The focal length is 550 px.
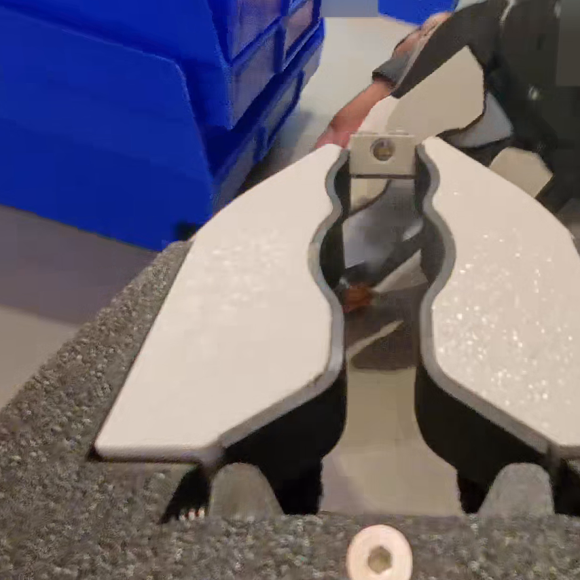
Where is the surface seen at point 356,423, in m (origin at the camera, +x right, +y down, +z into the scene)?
(0.028, 0.048, 0.219)

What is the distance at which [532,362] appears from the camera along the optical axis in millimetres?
71

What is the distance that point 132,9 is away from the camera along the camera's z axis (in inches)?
6.93

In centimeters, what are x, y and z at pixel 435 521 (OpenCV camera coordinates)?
(1.5, 2.2, 5.6)

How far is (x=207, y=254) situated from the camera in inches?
3.77

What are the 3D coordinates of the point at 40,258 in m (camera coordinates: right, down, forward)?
(-0.101, -0.017, 0.252)

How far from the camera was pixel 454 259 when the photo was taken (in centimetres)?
8.8

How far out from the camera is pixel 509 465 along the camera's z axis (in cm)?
6.2

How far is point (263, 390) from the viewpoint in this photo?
2.94 inches

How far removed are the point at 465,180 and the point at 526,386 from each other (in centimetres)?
4.9

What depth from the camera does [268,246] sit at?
95mm

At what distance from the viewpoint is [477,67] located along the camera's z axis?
202mm

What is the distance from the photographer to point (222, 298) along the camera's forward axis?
0.288ft
